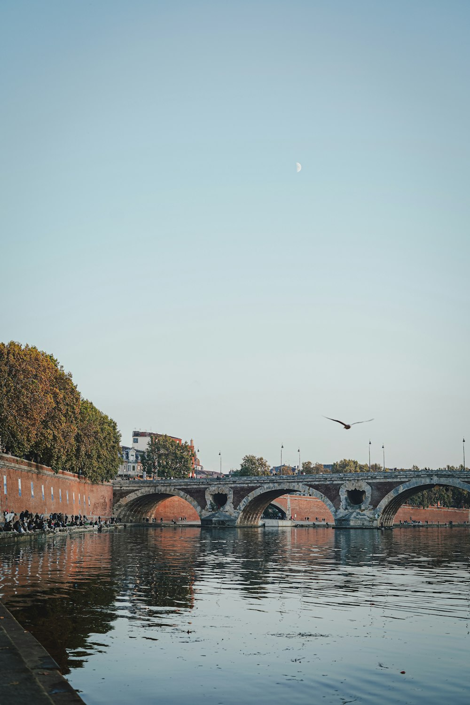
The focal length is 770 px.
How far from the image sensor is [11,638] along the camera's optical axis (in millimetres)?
13453

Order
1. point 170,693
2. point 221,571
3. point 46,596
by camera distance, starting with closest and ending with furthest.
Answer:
point 170,693 → point 46,596 → point 221,571

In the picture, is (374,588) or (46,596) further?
(374,588)

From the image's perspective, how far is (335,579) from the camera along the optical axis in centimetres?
3200

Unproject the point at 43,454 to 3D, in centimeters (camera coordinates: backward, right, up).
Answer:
(-7425, -1850, -990)

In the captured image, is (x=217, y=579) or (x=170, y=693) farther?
(x=217, y=579)

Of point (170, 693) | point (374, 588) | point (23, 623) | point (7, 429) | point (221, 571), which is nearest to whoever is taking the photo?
point (170, 693)

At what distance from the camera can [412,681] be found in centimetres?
1420

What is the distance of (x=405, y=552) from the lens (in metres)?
53.5

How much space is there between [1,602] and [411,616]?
11.4m

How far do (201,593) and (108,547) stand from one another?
90.2 feet

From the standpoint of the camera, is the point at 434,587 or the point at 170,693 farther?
the point at 434,587

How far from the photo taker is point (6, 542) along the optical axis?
46625mm

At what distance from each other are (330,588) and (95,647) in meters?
14.1

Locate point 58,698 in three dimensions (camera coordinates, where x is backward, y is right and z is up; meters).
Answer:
(-10.08, -2.31, -4.55)

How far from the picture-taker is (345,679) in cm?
1417

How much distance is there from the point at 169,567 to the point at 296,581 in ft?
24.9

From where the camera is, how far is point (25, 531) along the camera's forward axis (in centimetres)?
5416

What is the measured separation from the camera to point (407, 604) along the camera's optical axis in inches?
963

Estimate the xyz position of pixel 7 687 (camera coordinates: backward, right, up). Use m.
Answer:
(-9.99, -2.96, -4.36)

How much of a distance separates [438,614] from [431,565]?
65.9 feet

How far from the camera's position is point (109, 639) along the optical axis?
17.0 m

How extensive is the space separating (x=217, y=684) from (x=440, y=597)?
1516 centimetres
